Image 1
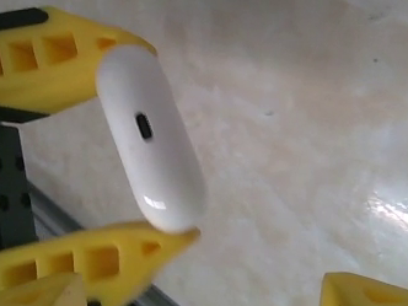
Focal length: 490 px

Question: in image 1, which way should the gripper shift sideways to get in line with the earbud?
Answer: Left.

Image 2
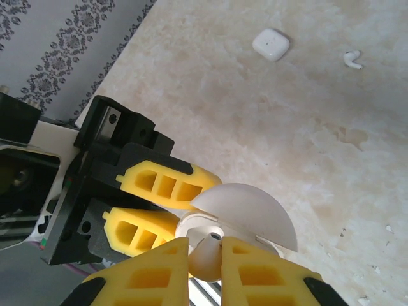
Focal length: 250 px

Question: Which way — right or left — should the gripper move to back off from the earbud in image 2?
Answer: Left.

